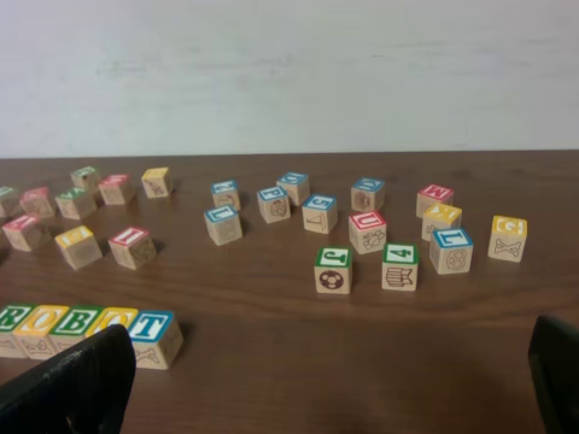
- Give me the depth of the spot at 9,211. Answer in centimeters.
- Its depth is about 54.9cm.
- Length of the straight line joining the spot at 357,76 and the spot at 9,211 (centimeters)?
- roughly 51.0cm
- Do you think the spot at 146,111 or the spot at 345,285 is closer to the camera?
- the spot at 345,285
- Which would the camera see as farther away: the spot at 246,45 or the spot at 208,152?
- The spot at 208,152 is the more distant one.
- How far does the spot at 357,76 lie from the point of view of this shot (centimeters)?
- Roughly 56.0cm.
